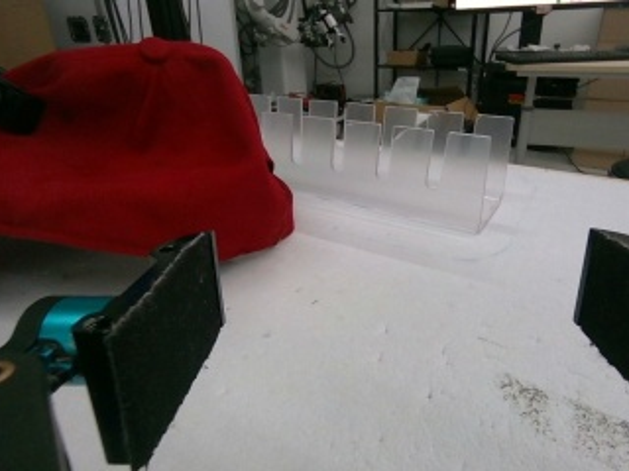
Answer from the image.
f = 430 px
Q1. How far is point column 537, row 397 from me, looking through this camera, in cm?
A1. 15.9

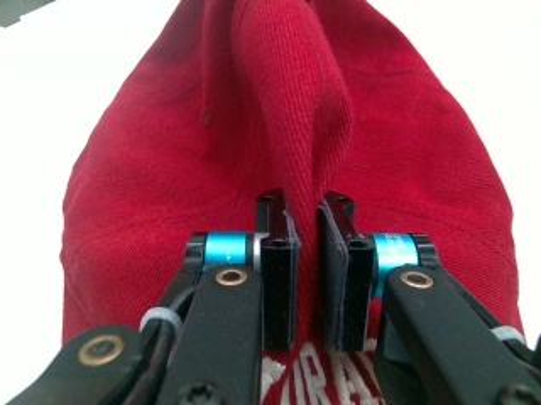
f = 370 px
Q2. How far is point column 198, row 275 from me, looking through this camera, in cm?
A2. 7.8

